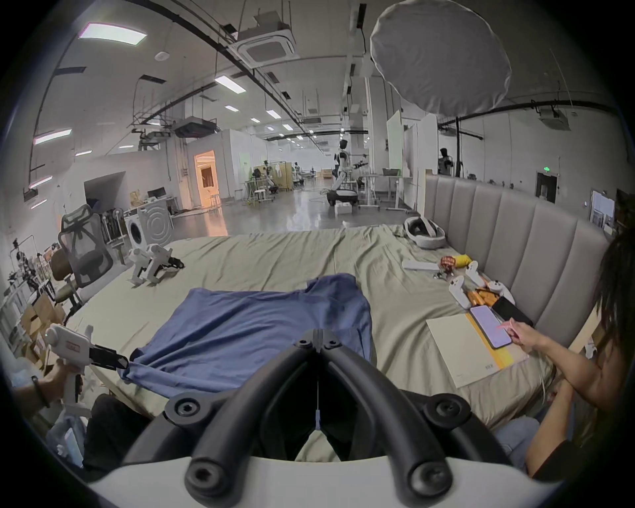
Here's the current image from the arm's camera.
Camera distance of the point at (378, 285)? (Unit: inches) Roughly 23.6 in.
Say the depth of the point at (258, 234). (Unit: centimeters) I'd estimate 118.9 cm.
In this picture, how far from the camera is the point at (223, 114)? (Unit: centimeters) Roughly 563.5 cm.
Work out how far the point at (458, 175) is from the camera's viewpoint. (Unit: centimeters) The point at (458, 175) sits about 111.0 cm away.
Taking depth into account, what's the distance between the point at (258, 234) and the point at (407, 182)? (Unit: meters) About 3.779 m.
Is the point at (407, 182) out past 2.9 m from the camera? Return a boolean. true
